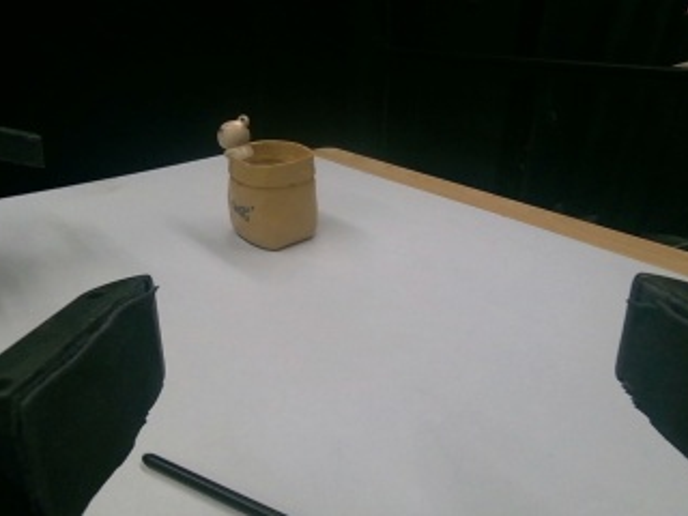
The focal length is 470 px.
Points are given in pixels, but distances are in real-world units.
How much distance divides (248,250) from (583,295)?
27.0 cm

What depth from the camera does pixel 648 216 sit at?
72.85 inches

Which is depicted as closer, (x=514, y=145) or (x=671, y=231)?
(x=514, y=145)

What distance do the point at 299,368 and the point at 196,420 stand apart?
0.063 metres

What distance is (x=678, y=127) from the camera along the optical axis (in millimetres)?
1688

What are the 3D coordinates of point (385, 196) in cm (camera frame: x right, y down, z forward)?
(4.7, -6.9, 52.8)

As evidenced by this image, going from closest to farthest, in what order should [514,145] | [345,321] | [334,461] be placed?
[334,461], [345,321], [514,145]

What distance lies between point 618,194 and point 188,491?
2.083 meters

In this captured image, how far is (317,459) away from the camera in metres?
0.218

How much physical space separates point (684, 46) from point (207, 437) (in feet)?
6.205

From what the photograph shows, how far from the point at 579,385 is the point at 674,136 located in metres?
1.885

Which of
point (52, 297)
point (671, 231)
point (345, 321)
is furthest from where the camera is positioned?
point (671, 231)

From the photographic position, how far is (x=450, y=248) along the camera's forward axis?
0.412 metres

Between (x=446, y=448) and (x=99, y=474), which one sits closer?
(x=99, y=474)

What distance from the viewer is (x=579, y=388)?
0.258m

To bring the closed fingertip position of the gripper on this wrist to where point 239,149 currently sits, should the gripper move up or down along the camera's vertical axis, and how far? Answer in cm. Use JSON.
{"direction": "up", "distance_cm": 9.9}

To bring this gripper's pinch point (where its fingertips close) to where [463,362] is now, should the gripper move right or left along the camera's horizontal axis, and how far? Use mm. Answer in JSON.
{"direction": "right", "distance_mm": 62}

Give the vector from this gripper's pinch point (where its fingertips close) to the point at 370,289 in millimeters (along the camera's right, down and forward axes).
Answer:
(11, 17, 239)

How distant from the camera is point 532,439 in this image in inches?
8.96

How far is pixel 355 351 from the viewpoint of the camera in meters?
0.287

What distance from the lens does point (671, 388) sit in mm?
75

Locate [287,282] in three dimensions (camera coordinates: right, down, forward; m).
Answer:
(-0.044, 0.019, 0.360)

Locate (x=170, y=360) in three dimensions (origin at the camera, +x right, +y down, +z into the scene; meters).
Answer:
(-0.104, 0.061, 0.280)

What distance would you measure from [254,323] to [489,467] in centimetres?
16.9

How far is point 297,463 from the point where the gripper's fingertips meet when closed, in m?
0.139

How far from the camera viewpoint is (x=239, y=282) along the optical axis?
0.359 m

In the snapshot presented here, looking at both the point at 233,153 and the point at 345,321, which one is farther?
the point at 233,153
